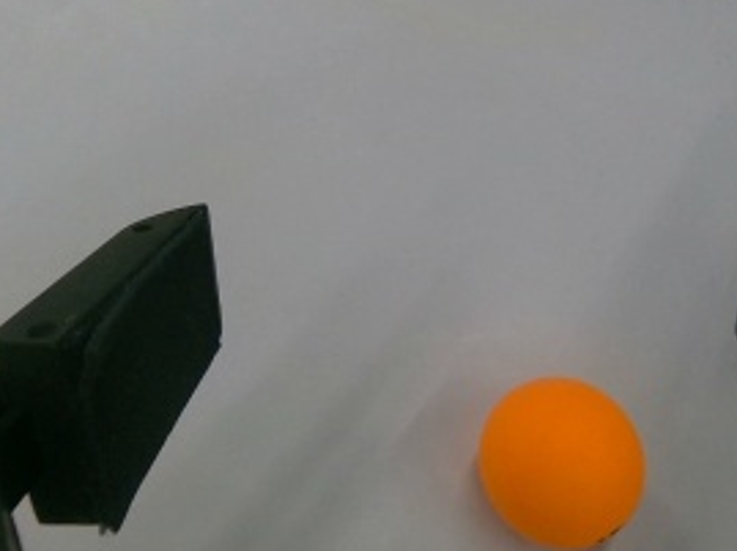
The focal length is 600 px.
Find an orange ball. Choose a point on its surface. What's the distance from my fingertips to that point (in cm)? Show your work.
Where the fingertips would meet: at (470, 258), depth ≈ 11.2 cm
Orange ball: at (563, 461), depth ≈ 13.3 cm
Forward = object depth − fingertip depth = 13.3 − 11.2 = 2.1 cm
Right of the fingertips ≈ 2.3 cm
Down from the fingertips ≈ 4.7 cm
Straight-line distance = √(forward² + right² + down²) = √(2.1² + 2.3² + 4.7²) = 5.6 cm
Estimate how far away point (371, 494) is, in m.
0.16
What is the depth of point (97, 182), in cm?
19.5
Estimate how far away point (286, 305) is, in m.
0.18
